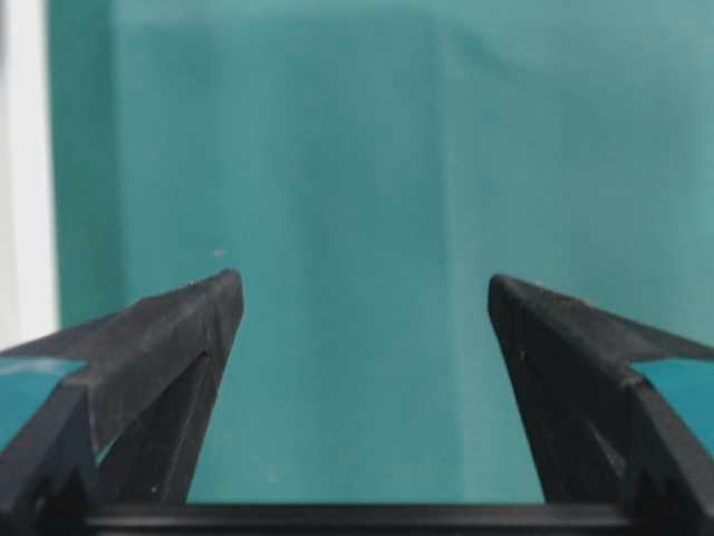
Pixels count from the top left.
(1) How far off is the spot at (73,207) from whoever took this picture? (Unit: cm) A rough figure will do. Leave out the unit.
Solution: 26
(2) Which one is more in the foreground, the spot at (95,394) or the spot at (96,204)?
Solution: spot at (95,394)
(3) distance from the spot at (441,109) to the spot at (73,207)? (Unit: cm) A rough figure will do. Leave out the unit.
Solution: 14
